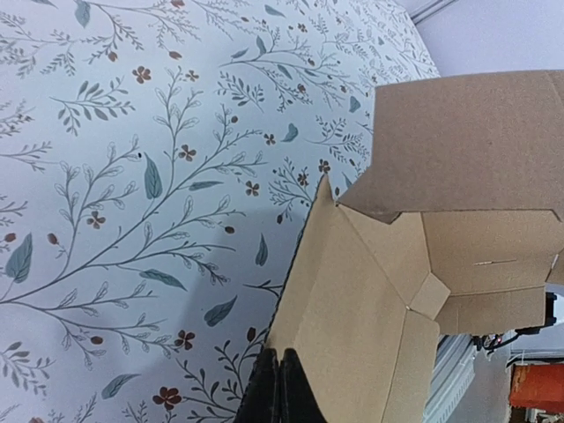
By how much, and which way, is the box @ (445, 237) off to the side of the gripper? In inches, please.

6.9 inches right.

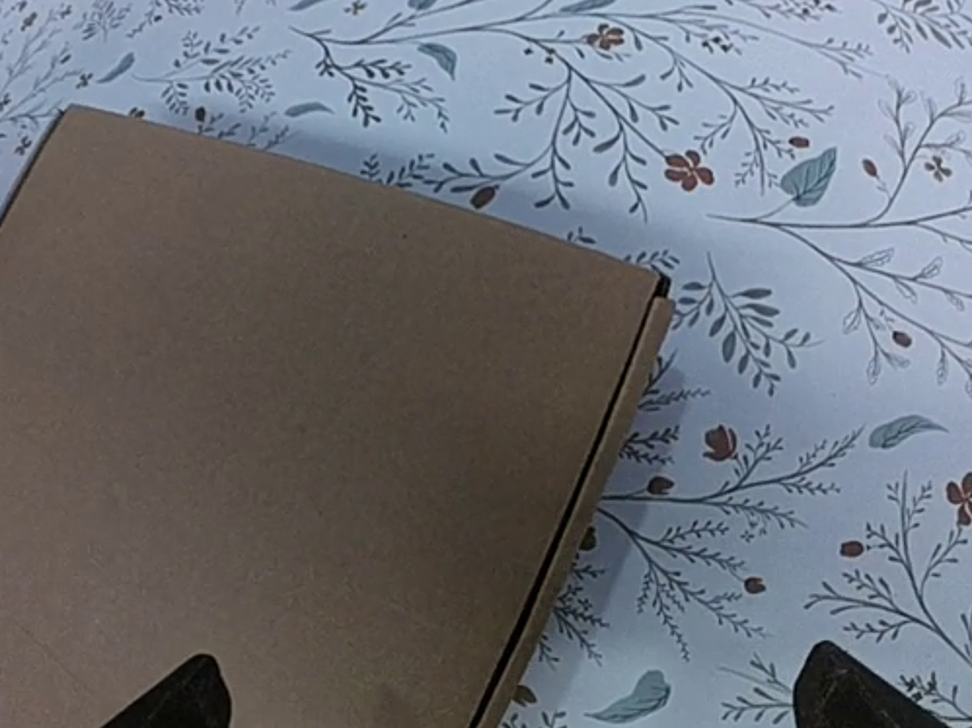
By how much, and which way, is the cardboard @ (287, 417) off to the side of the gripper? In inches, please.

2.3 inches left.

